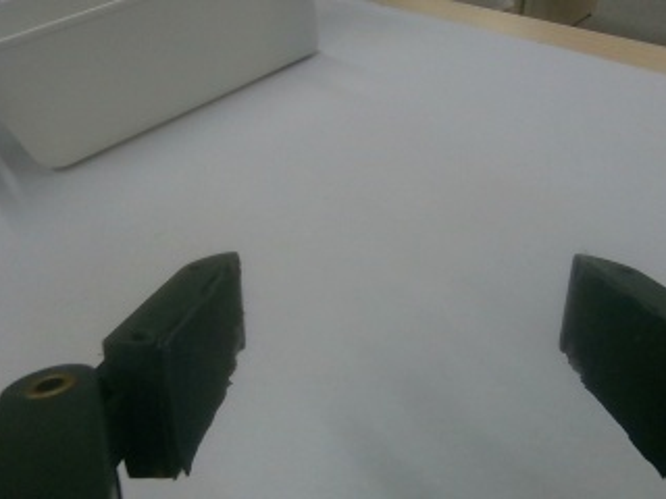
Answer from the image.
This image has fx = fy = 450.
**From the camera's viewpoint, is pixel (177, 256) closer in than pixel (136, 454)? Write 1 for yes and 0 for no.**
0

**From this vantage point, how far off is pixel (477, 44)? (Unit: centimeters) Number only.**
40.6

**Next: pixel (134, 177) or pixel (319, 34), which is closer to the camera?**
pixel (134, 177)

